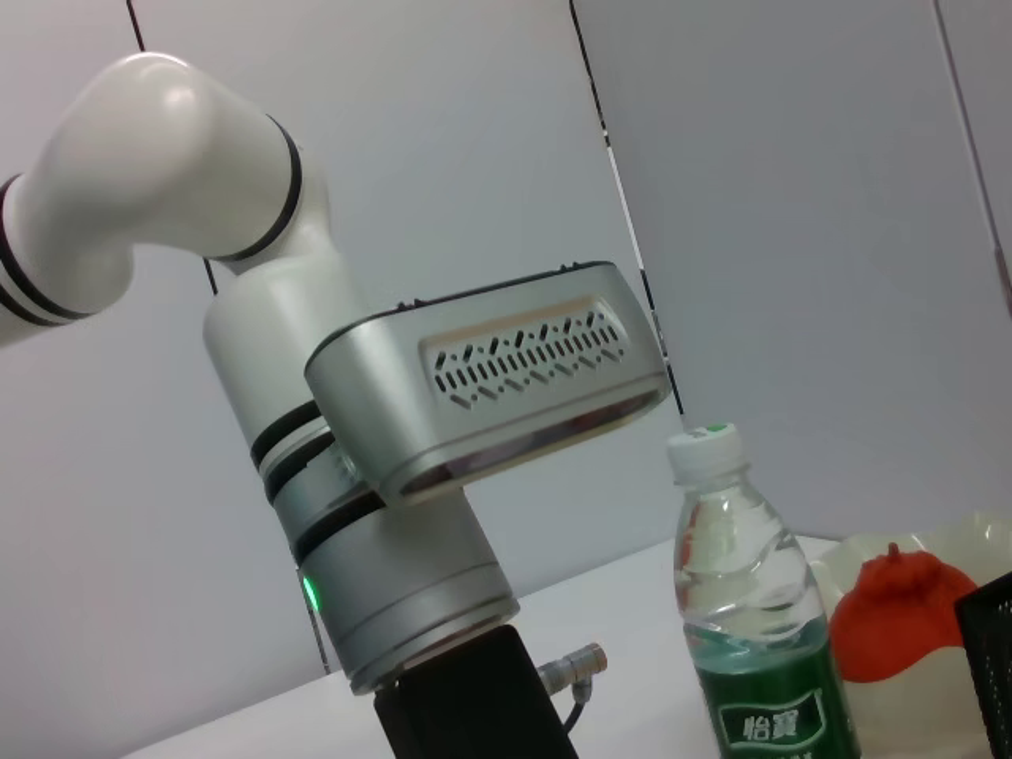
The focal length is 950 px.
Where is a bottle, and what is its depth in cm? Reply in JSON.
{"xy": [750, 604], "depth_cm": 39.8}
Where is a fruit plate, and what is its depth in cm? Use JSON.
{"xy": [919, 712], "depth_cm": 44.4}
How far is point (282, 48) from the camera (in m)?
0.856
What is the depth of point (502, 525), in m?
0.918
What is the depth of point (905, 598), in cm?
50.2
